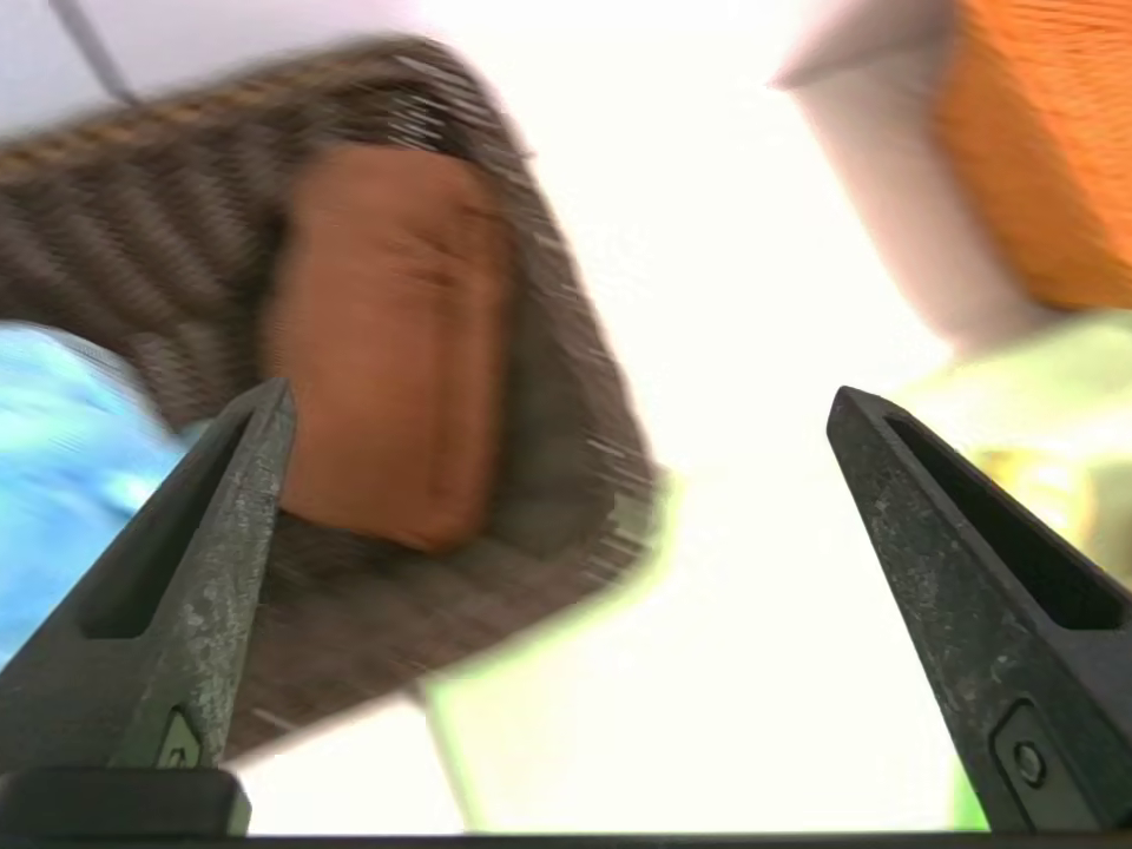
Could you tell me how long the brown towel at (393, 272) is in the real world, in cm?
12.5 cm

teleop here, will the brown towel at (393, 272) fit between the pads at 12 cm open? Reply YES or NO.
YES

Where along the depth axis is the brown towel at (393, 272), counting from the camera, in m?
0.241 m

